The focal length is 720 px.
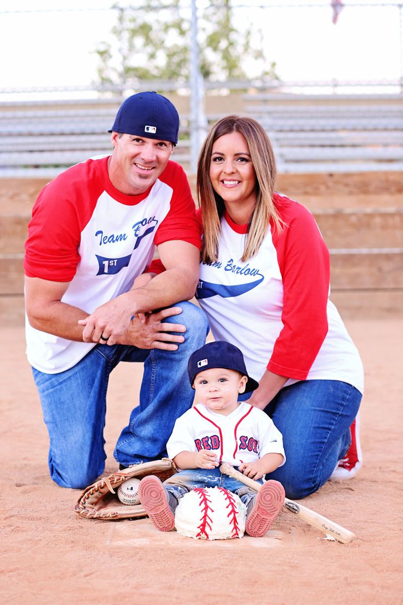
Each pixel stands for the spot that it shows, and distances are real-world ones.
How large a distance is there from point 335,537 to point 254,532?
0.28 meters

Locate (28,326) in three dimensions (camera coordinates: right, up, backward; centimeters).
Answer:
(-83, -11, -345)

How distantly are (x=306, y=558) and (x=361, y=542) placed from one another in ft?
0.83

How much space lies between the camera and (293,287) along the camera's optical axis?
3.05 metres

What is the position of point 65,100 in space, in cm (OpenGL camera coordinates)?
(-222, 329, -1174)

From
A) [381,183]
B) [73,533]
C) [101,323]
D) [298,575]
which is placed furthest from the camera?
[381,183]

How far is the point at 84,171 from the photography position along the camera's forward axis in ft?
10.7

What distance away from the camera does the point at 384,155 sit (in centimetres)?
998

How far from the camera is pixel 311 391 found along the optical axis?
319 cm

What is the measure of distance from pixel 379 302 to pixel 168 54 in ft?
39.1

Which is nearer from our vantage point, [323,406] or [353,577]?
[353,577]

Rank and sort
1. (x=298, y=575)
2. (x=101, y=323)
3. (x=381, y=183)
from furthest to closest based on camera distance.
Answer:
(x=381, y=183) → (x=101, y=323) → (x=298, y=575)

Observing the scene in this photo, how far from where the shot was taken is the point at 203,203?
3324mm

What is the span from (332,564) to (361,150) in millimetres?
8318

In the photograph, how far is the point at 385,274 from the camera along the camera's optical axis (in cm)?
830

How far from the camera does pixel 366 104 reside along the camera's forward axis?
12773mm

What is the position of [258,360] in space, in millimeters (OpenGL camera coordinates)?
(254, -262, -3234)

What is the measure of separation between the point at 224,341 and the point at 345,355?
68 centimetres

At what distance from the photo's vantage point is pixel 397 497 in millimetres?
3021

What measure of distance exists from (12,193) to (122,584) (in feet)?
23.4

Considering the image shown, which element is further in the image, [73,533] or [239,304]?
[239,304]

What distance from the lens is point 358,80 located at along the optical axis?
11.1 m
